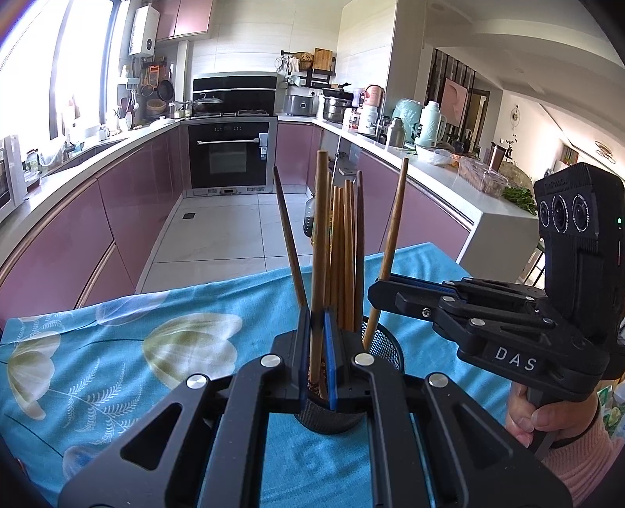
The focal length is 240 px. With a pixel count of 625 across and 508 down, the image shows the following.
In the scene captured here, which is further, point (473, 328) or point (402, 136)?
point (402, 136)

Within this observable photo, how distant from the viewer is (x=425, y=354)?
27.4 cm

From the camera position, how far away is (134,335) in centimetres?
23.0

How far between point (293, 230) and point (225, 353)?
5.351 ft

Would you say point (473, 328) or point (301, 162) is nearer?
point (473, 328)

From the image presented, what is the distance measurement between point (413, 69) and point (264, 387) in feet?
6.49

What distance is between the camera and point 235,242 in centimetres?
163.8

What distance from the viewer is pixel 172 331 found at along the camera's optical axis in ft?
0.83

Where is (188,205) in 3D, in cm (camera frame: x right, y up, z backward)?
(-118.3, 43.6, -199.7)

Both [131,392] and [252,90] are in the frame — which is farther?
[252,90]

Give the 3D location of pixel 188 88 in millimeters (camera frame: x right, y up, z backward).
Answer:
(-1347, 1746, -1846)

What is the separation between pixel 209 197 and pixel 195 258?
967 millimetres

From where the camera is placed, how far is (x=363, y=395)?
6.6cm

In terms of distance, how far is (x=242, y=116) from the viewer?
1.83m

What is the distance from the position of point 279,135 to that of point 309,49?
47.10 inches

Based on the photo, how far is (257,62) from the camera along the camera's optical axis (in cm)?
192.4

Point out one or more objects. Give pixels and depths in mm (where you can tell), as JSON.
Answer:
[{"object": "cloth", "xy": [117, 352]}, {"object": "cabinets", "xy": [129, 203], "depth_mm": 973}, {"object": "floor", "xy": [219, 235], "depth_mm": 1696}, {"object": "chopsticks", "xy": [344, 250], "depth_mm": 187}]

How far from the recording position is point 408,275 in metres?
0.40
